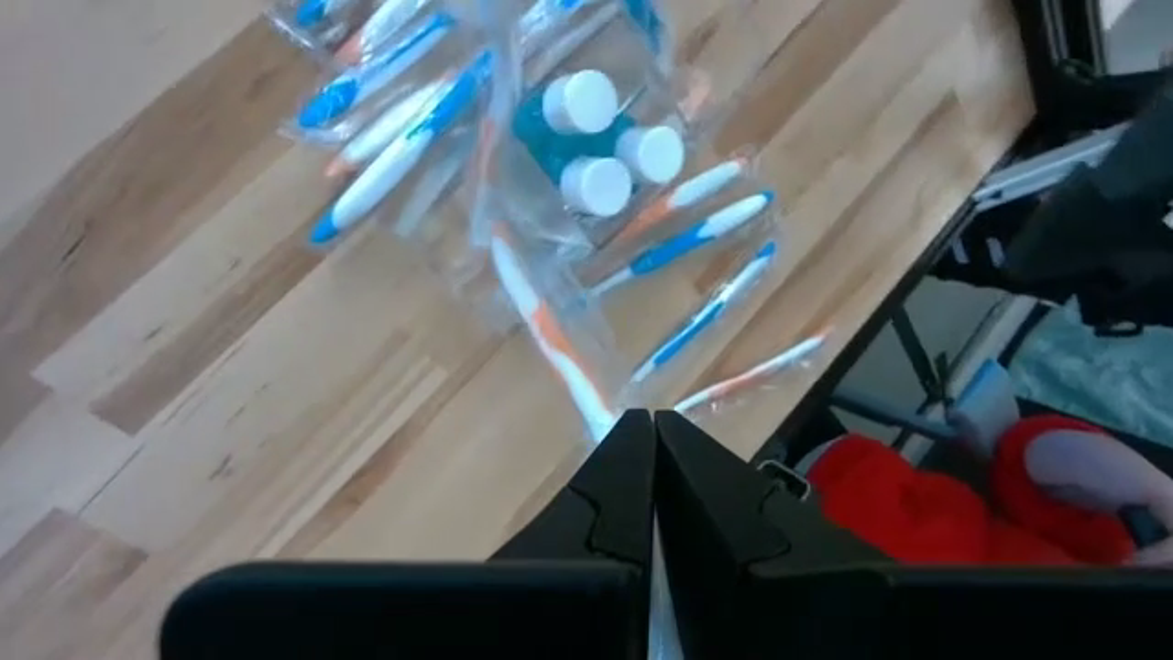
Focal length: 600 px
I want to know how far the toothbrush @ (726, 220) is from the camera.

38.2 centimeters.

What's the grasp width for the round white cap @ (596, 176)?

2.8 centimeters.

